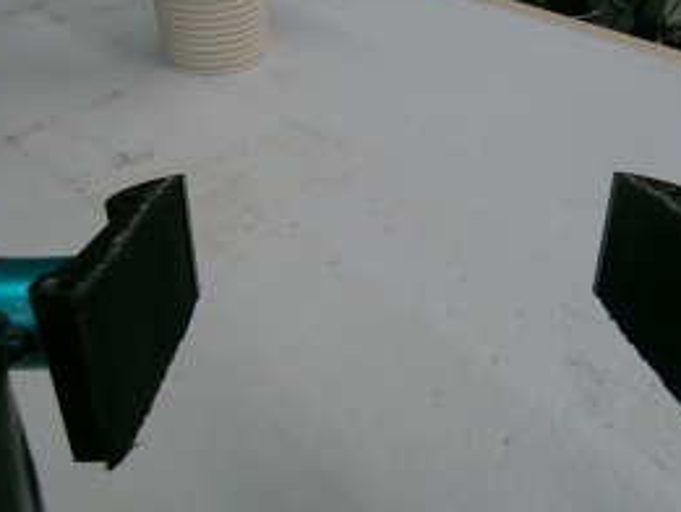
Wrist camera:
**Question:** Camera distance of point (108, 325) (centimeters)? Roughly is fine.
**Answer:** 8cm.

**Question:** Tell me how far it is between point (290, 369) and point (87, 100). I need it in centimeters. Roughly is fine.
**Answer:** 24cm.

**Question:** What depth does the camera see point (290, 369) at (centimeters)? Roughly is fine.
**Answer:** 21cm.

**Question:** How much more distant from the viewpoint is point (343, 223) than point (204, 330) (centimeters)? Roughly is fine.
**Answer:** 5cm.

**Question:** Measure the straight-line distance from point (384, 139) to point (204, 330). I need it in centimeters. Roughly is fine.
**Answer:** 16cm.

**Question:** Estimate how far point (14, 348) lies from point (343, 223) in the physical scene. I need it in centimeters. Roughly is fine.
**Answer:** 20cm.

